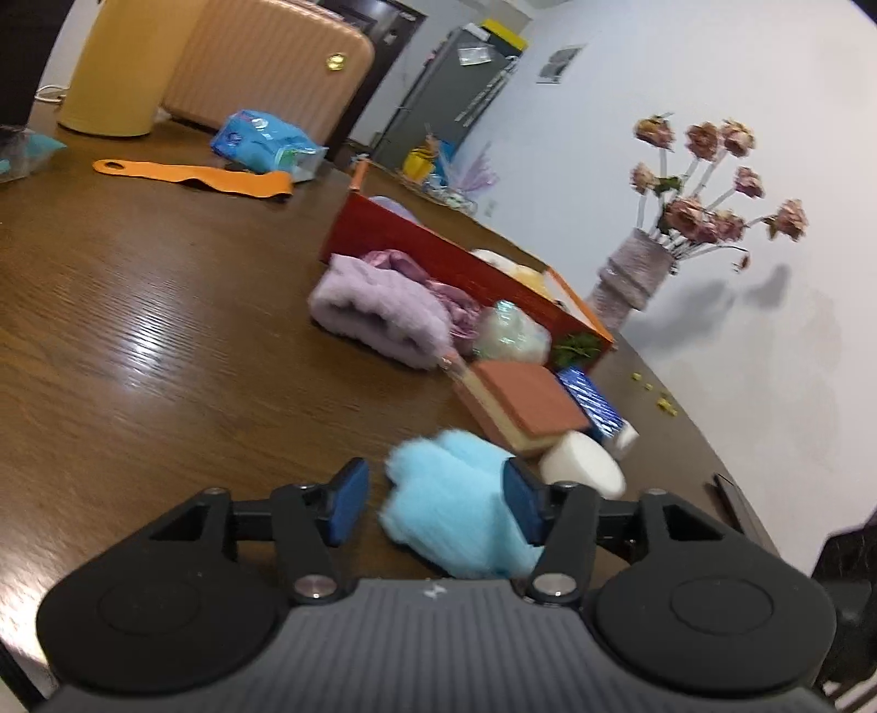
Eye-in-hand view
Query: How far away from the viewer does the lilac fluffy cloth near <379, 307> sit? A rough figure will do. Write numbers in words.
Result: two hundred sixty-one millimetres
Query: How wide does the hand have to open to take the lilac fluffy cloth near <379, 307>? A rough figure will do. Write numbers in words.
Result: fifty-seven millimetres
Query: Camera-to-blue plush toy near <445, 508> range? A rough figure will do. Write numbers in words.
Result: one hundred sixty-four millimetres
